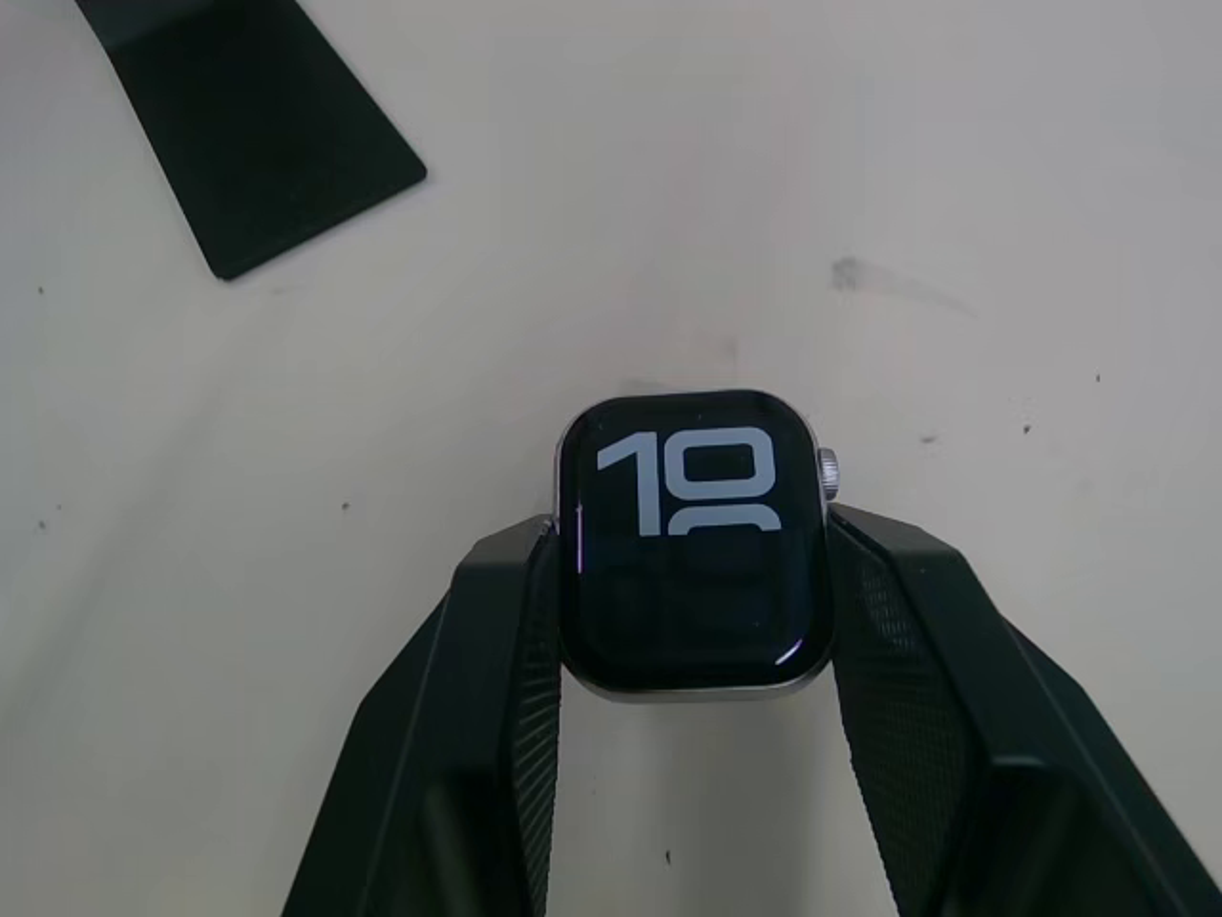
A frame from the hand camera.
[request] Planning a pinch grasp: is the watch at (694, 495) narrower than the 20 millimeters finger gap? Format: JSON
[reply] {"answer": false}
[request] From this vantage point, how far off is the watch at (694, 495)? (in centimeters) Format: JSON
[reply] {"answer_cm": 9.4}
